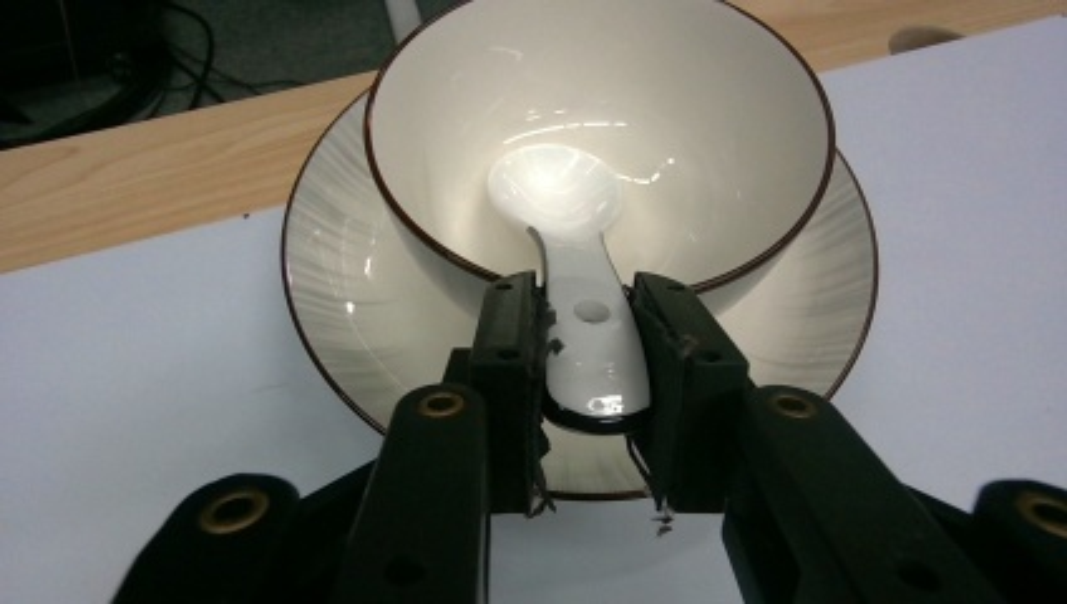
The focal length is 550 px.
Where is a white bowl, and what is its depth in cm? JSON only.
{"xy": [660, 84], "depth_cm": 17.0}
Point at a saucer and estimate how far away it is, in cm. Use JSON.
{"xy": [383, 300], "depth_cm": 17.5}
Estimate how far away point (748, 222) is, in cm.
14.8
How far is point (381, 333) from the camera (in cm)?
16.8
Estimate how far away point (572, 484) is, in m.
0.11
